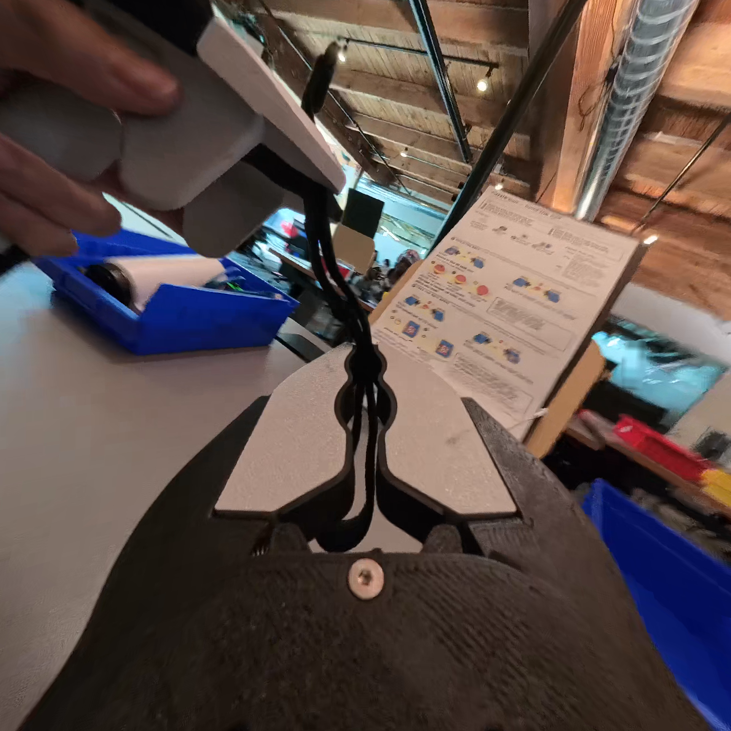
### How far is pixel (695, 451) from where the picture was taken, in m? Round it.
2.62 m

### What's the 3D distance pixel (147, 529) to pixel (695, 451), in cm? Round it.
390 cm

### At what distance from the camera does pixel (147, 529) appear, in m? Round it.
0.06 m

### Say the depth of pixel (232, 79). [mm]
93 mm

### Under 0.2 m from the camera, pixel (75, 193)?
Yes

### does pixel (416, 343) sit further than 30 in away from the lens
No

